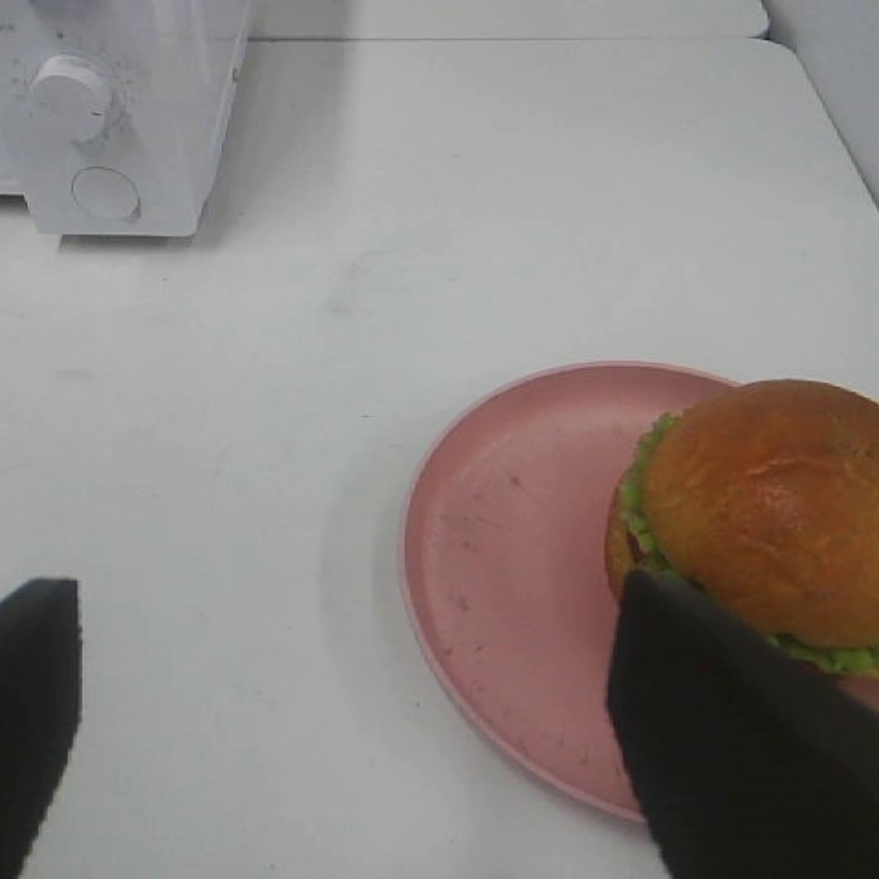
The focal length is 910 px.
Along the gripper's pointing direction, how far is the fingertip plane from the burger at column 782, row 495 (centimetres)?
16.6
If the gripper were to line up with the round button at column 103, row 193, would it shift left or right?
left
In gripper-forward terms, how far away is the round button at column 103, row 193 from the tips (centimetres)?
41.2
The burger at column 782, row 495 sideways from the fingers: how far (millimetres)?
146 to the right
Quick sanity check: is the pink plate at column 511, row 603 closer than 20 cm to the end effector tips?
no
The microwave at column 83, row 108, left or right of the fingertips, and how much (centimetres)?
11.9 to the left
